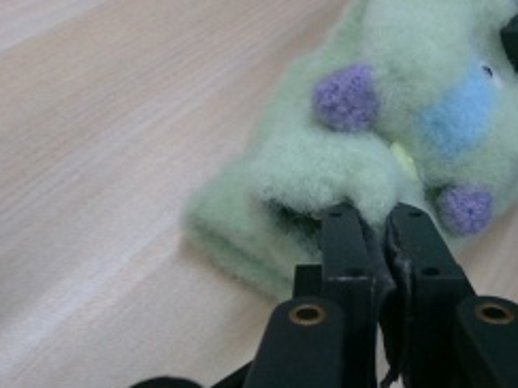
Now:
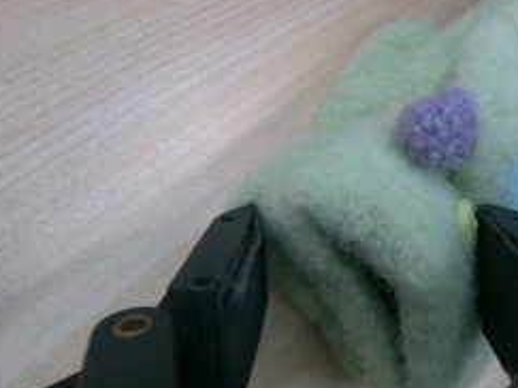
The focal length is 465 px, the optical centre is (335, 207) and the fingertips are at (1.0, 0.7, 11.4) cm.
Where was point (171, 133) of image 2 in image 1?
[131, 165]
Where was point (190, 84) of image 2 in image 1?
[148, 124]
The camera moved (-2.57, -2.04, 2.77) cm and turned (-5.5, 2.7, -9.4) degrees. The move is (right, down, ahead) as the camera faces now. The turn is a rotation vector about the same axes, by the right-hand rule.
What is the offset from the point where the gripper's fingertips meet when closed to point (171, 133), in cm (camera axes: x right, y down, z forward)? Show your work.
Same point in image 1: (131, 165)
Lens distortion: small
Without the rotation = (131, 165) rotated by (5.5, -2.7, 9.4) degrees = (114, 82)
Parallax in x = 114 - 171 = -57 px
Pixels from centre = 114 - 335 = -221 px
Depth = (focal length * move right - pixels from centre * move ahead) / parallax = (465 * (-2.57) - (-221) * 2.77) / (-57) = (-1195.05 - (-612.17)) / (-57) = -582.88 / (-57) = 10.2 cm
Right of the camera = (x - centre x) * depth / focal length = (171 - 335) * 10.2 / 465 = -3.6 cm
Down from the camera = (y - centre y) * depth / focal length = (133 - 207) * 10.2 / 465 = -1.6 cm
Offset = (right, down, depth) - fingertips = (-3.6, -1.6, 10.2) - (1.0, 0.7, 11.4) = (-4.6, -2.3, -1.2) cm
Would the fingertips close on that exact spot? no
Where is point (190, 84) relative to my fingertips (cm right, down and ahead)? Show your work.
Same point in image 1: (148, 124)
Lens distortion: small
Without the rotation = (148, 124) rotated by (5.5, -2.7, 9.4) degrees = (138, 42)
Parallax in x = 138 - 190 = -52 px
Pixels from centre = 138 - 335 = -197 px
Depth = (focal length * move right - pixels from centre * move ahead) / parallax = (465 * (-2.57) - (-197) * 2.77) / (-52) = (-1195.05 - (-545.69)) / (-52) = -649.36 / (-52) = 12.5 cm
Right of the camera = (x - centre x) * depth / focal length = (190 - 335) * 12.5 / 465 = -3.9 cm
Down from the camera = (y - centre y) * depth / focal length = (84 - 207) * 12.5 / 465 = -3.3 cm
Offset = (right, down, depth) - fingertips = (-3.9, -3.3, 12.5) - (1.0, 0.7, 11.4) = (-4.9, -4.0, 1.1) cm
Would the fingertips close on that exact spot? no
